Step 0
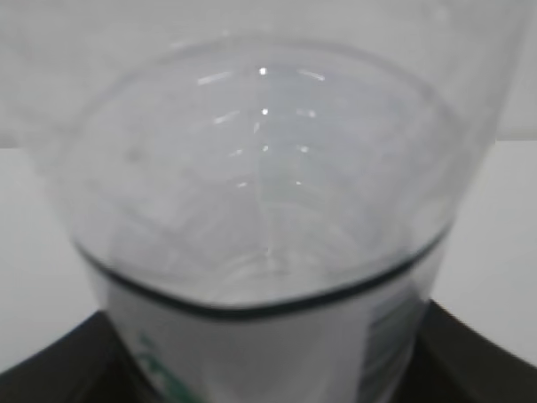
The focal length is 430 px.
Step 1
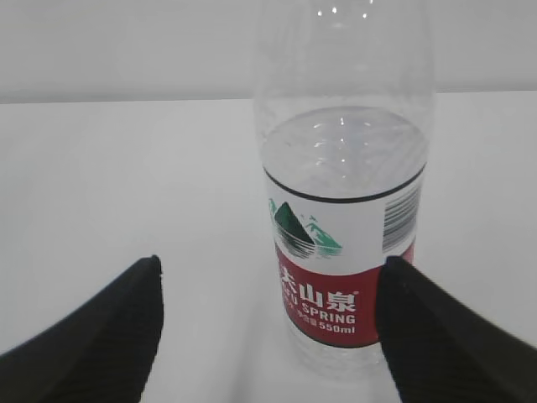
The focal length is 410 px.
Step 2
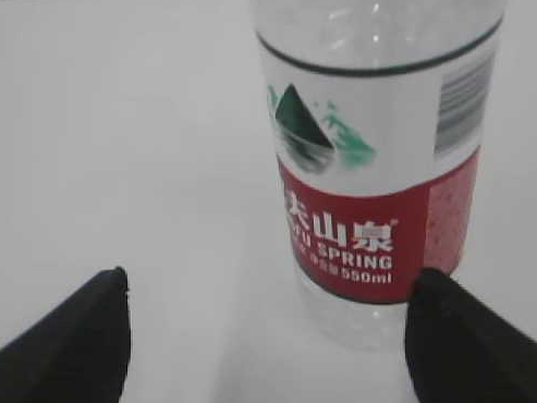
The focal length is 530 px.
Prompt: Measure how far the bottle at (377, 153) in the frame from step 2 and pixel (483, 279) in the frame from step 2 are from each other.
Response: 0.114 m

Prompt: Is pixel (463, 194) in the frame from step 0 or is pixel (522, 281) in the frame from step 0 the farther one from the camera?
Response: Pixel (463, 194) in the frame from step 0

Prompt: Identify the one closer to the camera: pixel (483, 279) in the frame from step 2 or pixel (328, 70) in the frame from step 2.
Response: Pixel (328, 70) in the frame from step 2

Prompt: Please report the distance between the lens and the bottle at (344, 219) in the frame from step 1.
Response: 0.140 m

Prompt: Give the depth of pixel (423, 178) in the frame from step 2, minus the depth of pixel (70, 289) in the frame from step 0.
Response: -0.147 m

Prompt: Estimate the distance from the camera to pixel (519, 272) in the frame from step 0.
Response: 0.285 m

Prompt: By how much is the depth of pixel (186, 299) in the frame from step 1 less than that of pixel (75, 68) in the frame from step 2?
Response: 0.122 m

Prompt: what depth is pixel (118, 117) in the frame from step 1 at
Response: 0.482 m

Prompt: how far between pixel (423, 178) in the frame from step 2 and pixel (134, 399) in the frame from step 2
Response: 0.138 m

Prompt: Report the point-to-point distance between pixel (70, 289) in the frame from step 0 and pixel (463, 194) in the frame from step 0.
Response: 0.296 m

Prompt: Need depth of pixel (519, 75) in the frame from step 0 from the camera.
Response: 0.381 m

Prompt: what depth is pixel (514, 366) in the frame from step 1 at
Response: 0.068 m

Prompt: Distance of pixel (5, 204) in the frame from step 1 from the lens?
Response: 0.370 m

